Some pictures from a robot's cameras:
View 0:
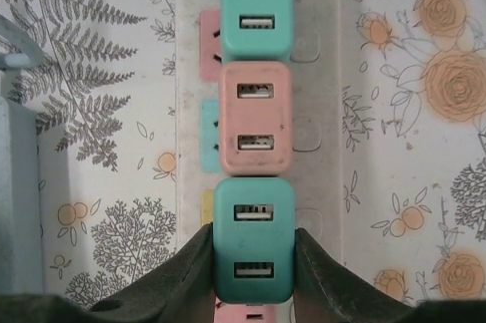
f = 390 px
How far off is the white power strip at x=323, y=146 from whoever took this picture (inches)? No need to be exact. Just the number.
7
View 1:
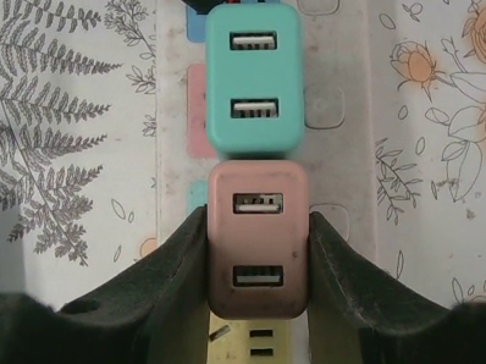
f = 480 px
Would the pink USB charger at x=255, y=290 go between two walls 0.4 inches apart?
nope
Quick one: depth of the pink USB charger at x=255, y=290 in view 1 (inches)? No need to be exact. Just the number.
5
